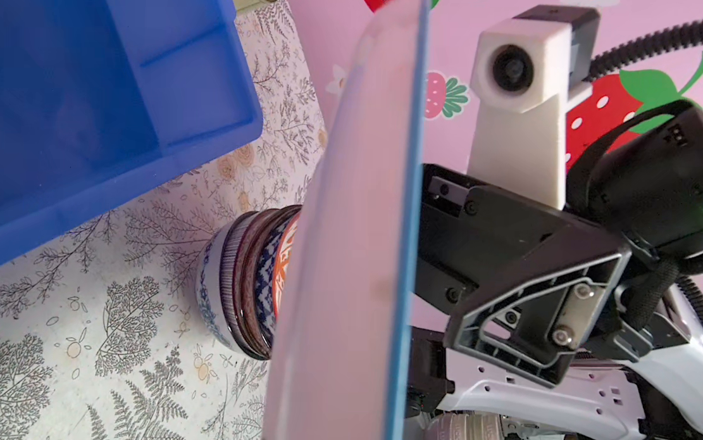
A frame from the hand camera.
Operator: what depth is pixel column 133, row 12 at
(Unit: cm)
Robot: 29.3 centimeters
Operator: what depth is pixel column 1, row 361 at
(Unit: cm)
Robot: 20.6 centimeters
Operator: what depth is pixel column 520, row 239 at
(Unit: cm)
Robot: 21.6 centimeters
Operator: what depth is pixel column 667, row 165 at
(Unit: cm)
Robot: 24.3 centimeters
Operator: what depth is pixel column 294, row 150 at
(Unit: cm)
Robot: 56.7 centimeters
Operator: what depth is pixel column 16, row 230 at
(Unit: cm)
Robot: 13.7 centimeters
